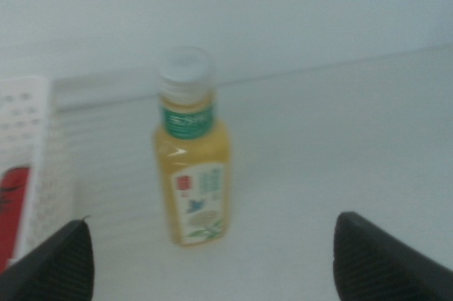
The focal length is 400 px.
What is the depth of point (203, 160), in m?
0.303
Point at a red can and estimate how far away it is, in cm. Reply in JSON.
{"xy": [0, 227], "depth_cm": 35.7}
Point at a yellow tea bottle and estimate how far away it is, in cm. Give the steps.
Location: (193, 157)
Endpoints: (154, 152), (229, 138)
Apparent span = √((229 − 154)² + (152 − 138)²) = 76 px
Real span ≈ 6.0 cm
Distance from the camera = focal length × real span / apparent span = 400 × 6.0 / 76 = 31.6 cm
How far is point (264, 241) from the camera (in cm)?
40.9
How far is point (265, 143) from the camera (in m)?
0.504
